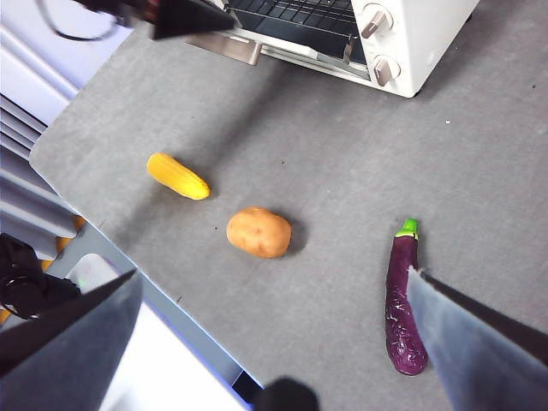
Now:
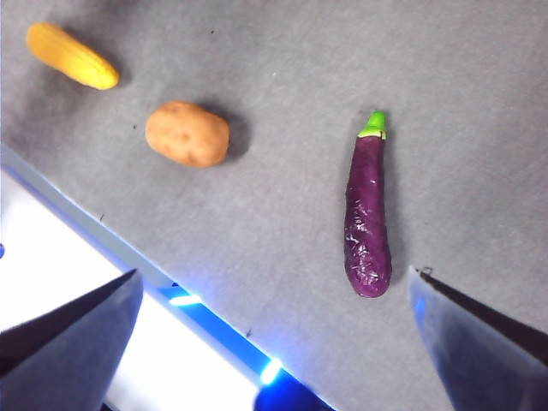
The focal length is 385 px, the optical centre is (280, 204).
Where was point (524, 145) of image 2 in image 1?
[536, 249]
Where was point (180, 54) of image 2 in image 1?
[257, 177]
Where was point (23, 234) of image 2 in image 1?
hidden
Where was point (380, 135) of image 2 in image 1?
[413, 236]
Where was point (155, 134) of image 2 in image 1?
[235, 229]
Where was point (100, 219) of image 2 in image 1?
[177, 301]
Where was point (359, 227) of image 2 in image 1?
[397, 307]
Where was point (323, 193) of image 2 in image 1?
[366, 284]
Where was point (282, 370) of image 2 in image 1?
out of view
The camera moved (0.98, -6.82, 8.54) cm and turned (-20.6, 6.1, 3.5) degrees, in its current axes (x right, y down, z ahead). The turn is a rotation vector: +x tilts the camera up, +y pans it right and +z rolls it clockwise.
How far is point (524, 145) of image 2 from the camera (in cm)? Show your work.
Match in image 1: (536, 249)
Lens distortion: small
Without the rotation = (536, 249) rotated by (20.6, -6.1, -3.5) degrees = (485, 96)
Shift in y = 96 − 145 = -49 px
Pixels from centre = 96 − 204 = -108 px
Depth = (focal length × move down − pixels from centre × move ahead) / shift = (385 × (-6.82) − (-108) × 8.54) / (-49) = (-2625.7 − (-922.32)) / (-49) = -1703.38 / (-49) = 34.8 cm
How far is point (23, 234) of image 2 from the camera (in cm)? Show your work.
Match in image 1: hidden, so can't triangulate
Depth ≈ 48.6 cm
